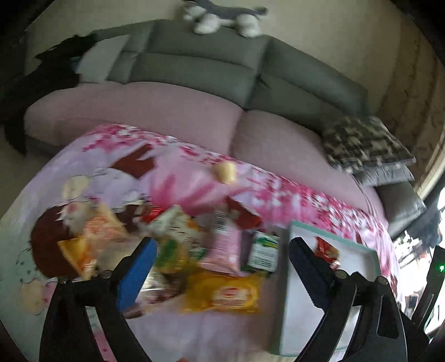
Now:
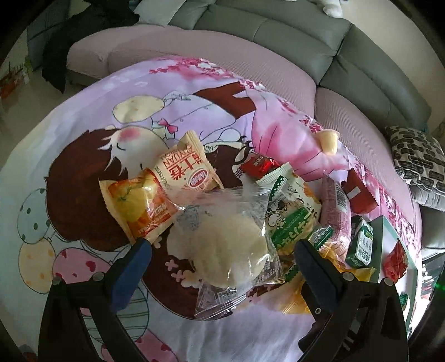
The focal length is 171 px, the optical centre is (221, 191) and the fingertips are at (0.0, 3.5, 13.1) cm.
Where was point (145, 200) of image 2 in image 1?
[80, 249]
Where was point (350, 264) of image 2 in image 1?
[253, 273]
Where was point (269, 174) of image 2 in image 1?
[156, 219]
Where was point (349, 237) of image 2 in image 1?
[232, 253]
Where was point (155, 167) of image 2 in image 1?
[83, 230]
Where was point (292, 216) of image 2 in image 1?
[167, 246]
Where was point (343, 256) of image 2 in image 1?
[232, 269]
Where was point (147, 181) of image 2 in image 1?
[80, 238]
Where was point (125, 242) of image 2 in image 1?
[77, 275]
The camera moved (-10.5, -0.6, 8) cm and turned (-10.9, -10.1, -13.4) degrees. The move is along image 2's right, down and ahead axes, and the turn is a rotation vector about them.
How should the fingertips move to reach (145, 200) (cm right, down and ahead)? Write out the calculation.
Match in image 1: (80, 249)
Lens distortion: too large to triangulate
Depth by eye ≈ 11.3 cm
Right of the camera ≈ -5.4 cm
Down from the camera ≈ 0.6 cm
Offset = (right, down, depth) - fingertips = (-5.4, 0.6, 11.3) - (0.0, 3.5, 13.1) = (-5.4, -2.9, -1.8) cm
Between the fingers? no
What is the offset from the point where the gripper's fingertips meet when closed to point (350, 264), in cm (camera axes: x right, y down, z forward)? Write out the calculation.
Match in image 1: (253, 273)
Lens distortion: too large to triangulate
Depth by eye ≈ 16.3 cm
Right of the camera ≈ 17.1 cm
Down from the camera ≈ 9.6 cm
Offset = (right, down, depth) - fingertips = (17.1, 9.6, 16.3) - (0.0, 3.5, 13.1) = (17.1, 6.1, 3.2) cm
Between the fingers? no
